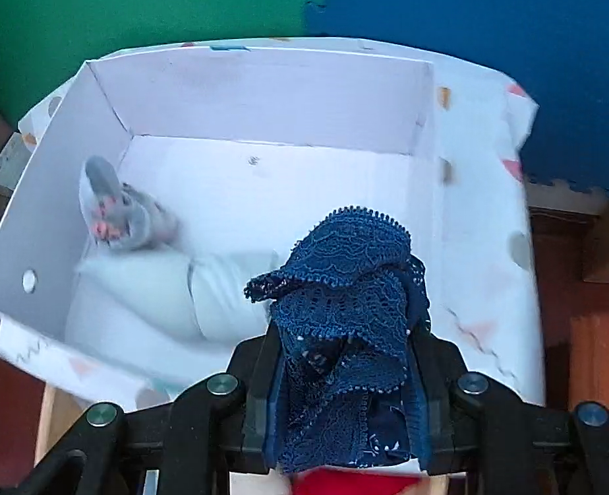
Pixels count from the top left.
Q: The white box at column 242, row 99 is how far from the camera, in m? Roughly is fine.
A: 0.33 metres
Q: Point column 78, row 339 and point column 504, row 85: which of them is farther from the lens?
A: point column 504, row 85
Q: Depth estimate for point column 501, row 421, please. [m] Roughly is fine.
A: 0.07 metres
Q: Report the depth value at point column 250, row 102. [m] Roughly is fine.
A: 0.33 metres
